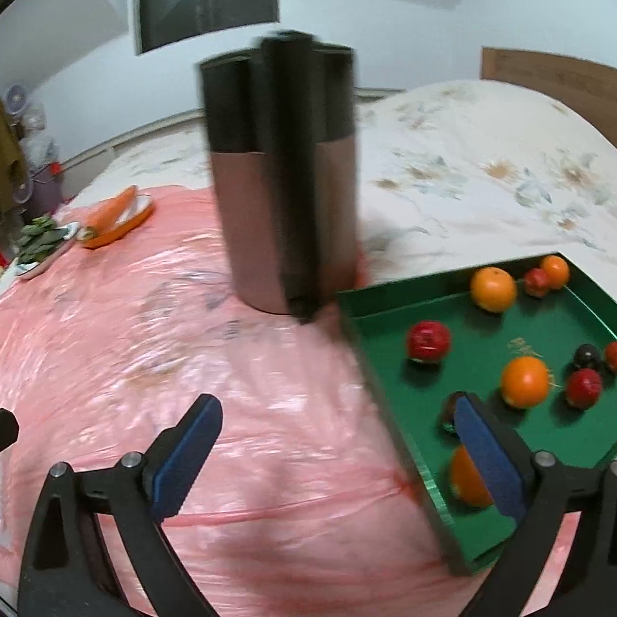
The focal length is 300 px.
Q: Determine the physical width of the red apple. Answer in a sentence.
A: It measures about 1.3 inches.
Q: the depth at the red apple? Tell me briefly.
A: Close to 7.9 inches.
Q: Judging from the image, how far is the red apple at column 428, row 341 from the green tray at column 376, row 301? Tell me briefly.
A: Approximately 2.8 inches.
